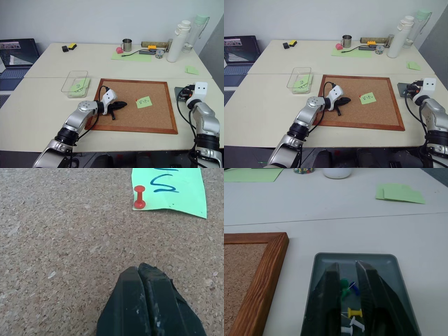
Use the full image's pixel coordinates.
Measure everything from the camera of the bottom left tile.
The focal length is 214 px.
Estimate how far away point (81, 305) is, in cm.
9.6
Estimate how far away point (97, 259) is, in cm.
11.2
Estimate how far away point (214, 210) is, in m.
0.138
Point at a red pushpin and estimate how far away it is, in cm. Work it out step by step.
Location: (139, 197)
Opposite edges: (139, 185), (139, 208)
Apparent size = 208 - 185 = 23 px
Physical size ~ 1.4 cm
Depth = focal length * physical size / apparent size = 214 * 1.4 / 23 = 13.0 cm
